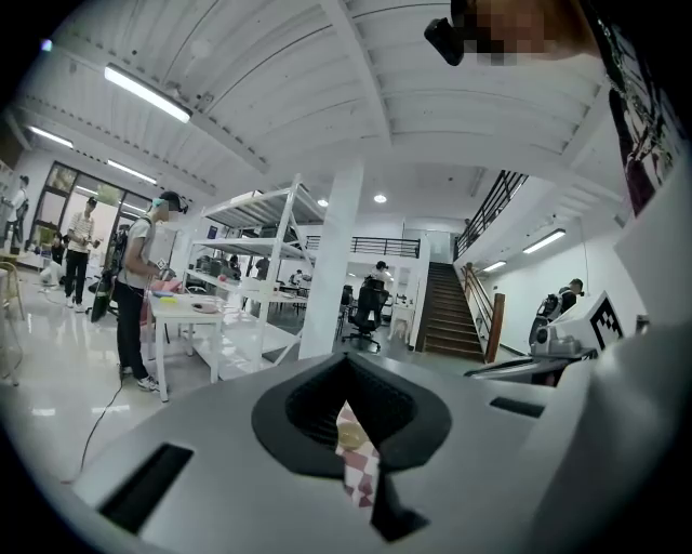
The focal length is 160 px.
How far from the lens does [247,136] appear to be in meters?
1.591

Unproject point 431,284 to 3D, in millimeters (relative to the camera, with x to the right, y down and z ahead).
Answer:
(1644, 174, 2784)

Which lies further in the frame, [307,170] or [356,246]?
[356,246]

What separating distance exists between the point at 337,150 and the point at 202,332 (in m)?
3.035

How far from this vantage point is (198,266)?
185.8cm

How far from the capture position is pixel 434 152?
1254 mm

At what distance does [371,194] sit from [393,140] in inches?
213.05

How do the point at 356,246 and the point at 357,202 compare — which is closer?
the point at 357,202

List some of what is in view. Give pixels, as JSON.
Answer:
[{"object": "cloth", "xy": [359, 467]}, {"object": "bowl", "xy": [348, 438]}]

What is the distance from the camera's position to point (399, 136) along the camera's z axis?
53.80 inches

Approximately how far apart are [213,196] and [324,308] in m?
3.838

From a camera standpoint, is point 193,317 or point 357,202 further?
point 357,202

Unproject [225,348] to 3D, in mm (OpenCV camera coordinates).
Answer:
(-1462, 930, 1675)

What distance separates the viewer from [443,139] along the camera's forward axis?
47.03 inches

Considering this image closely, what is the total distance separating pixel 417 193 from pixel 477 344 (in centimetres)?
580.7

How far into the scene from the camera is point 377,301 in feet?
8.244

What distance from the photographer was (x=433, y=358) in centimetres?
234.7

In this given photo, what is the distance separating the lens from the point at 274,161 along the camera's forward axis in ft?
6.959
